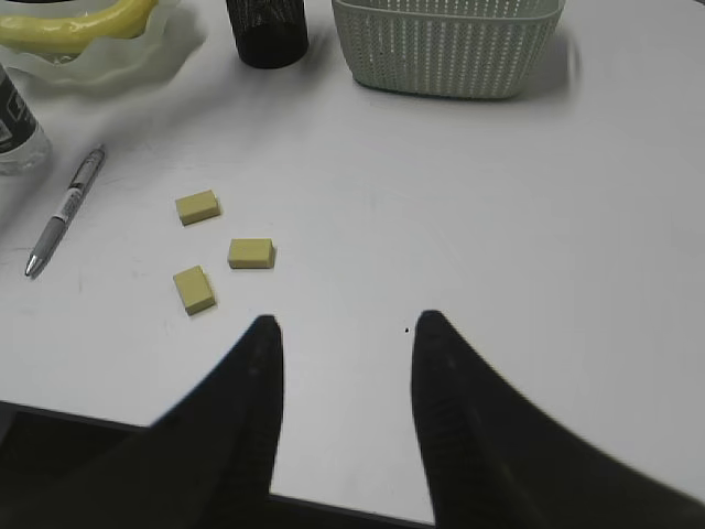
Need to know how long the eraser near (x=251, y=252) is before moving on. Answer in a sentence. -> The maximum extent of the eraser near (x=251, y=252) is roughly 34 mm.
Let me know the depth of the basket near (x=447, y=44). Answer in a sentence. -> From where the picture was taken, the basket near (x=447, y=44) is about 454 mm away.
What's the 3D distance the basket near (x=447, y=44) to the eraser near (x=251, y=252)? Answer in a sentence. -> The direct distance between the basket near (x=447, y=44) and the eraser near (x=251, y=252) works out to 238 mm.
What's the camera depth reading for the eraser near (x=251, y=252)? Answer in a sentence. -> The eraser near (x=251, y=252) appears at a camera distance of 400 mm.
